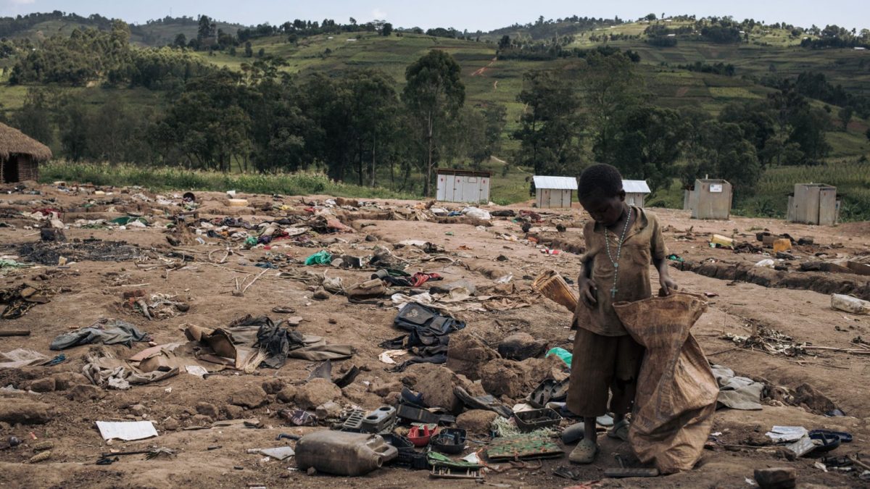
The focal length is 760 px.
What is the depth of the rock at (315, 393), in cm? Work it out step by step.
Edge pixels: (296, 404), (338, 387)
True size: about 32.0 cm
Size in the image = sqrt((338 - 296)^2 + (404 - 387)^2) = 45 px
Distance = focal length * true size / size in the image = 760 * 32.0 / 45 = 540.4 cm
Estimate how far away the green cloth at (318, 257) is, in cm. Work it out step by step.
Edge pixels: (304, 260), (332, 258)
True size: about 40.2 cm
Size in the image = sqrt((332 - 304)^2 + (260 - 258)^2) = 28 px
Distance = focal length * true size / size in the image = 760 * 40.2 / 28 = 1091.1 cm
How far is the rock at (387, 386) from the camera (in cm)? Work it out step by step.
Edge pixels: (367, 387), (400, 389)
True size: about 24.4 cm
Size in the image = sqrt((400 - 367)^2 + (389 - 387)^2) = 33 px
Distance = focal length * true size / size in the image = 760 * 24.4 / 33 = 561.9 cm
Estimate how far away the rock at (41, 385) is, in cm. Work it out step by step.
Edge pixels: (29, 387), (56, 383)
True size: about 19.0 cm
Size in the image = sqrt((56 - 29)^2 + (387 - 383)^2) = 27 px
Distance = focal length * true size / size in the image = 760 * 19.0 / 27 = 534.8 cm
